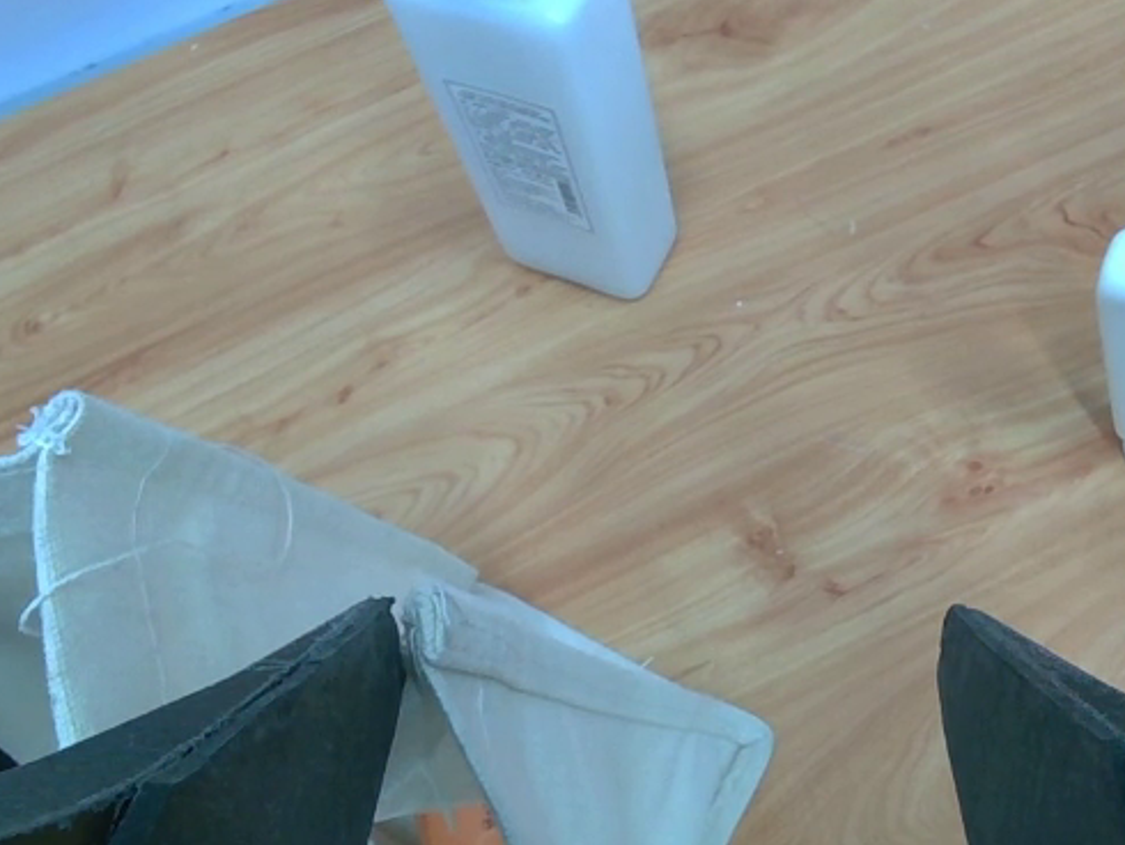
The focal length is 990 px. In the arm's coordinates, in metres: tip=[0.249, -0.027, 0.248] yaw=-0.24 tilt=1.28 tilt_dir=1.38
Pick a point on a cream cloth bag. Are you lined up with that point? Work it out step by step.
Cream cloth bag: pixel (67, 579)
Spot straight below the gripper: (769, 800)
Error right in the picture ~ -0.089 m
Error up in the picture ~ 0.005 m
Picture right, in the arm's axes = (cos(yaw), sin(yaw)) = (cos(-0.24), sin(-0.24)) = (0.971, -0.238)
Picture up, in the arm's axes = (-sin(yaw), cos(yaw)) = (0.238, 0.971)
Move = error right * picture right + error up * picture up = -0.089 * (0.971, -0.238) + 0.005 * (0.238, 0.971) = (-0.085, 0.026) m
Goal = tip + move = (0.249, -0.027) + (-0.085, 0.026) = (0.164, -0.001) m
Length of the move = sqrt((-0.085)**2 + 0.026**2) = 0.089 m
Lined up (within 0.02 m)? 0.089 >= 0.02, so no
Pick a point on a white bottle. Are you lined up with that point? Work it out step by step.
White bottle: pixel (513, 17)
Spot straight below the gripper: (769, 800)
Error right in the picture ~ -0.066 m
Error up in the picture ~ 0.223 m
Picture right, in the arm's axes = (cos(yaw), sin(yaw)) = (cos(-0.24), sin(-0.24)) = (0.971, -0.238)
Picture up, in the arm's axes = (-sin(yaw), cos(yaw)) = (0.238, 0.971)
Move = error right * picture right + error up * picture up = -0.066 * (0.971, -0.238) + 0.223 * (0.238, 0.971) = (-0.011, 0.232) m
Goal = tip + move = (0.249, -0.027) + (-0.011, 0.232) = (0.238, 0.205) m
Length of the move = sqrt((-0.011)**2 + 0.232**2) = 0.232 m
Lined up (within 0.02 m)? 0.232 >= 0.02, so no
